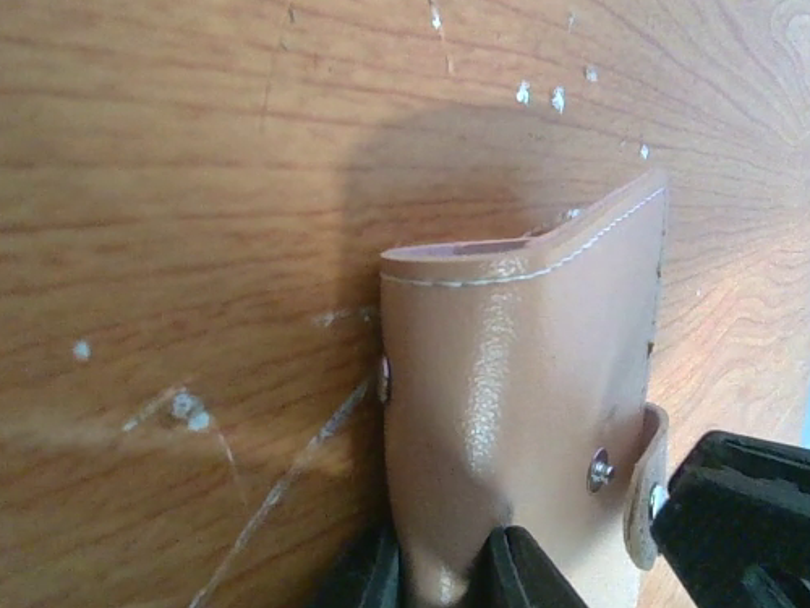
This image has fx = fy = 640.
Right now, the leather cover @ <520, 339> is 3.9 centimetres from the gripper tips.
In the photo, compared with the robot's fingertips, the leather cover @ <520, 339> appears higher.
